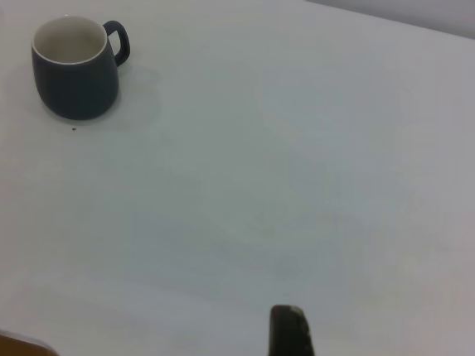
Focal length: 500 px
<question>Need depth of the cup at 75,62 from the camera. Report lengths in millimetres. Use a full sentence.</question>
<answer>Relative to the camera, the cup at 75,62 sits at a depth of 530 millimetres.</answer>
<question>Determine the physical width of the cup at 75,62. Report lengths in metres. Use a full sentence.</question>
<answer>To grasp the cup at 75,62, the gripper must open about 0.092 metres.</answer>
